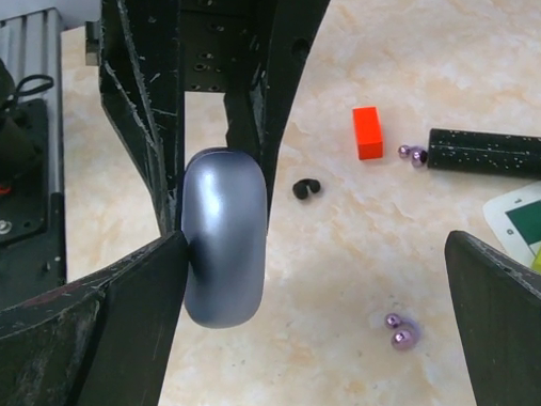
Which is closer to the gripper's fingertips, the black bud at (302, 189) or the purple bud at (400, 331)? the purple bud
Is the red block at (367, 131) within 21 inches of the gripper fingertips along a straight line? yep
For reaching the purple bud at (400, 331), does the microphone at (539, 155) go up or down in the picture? down
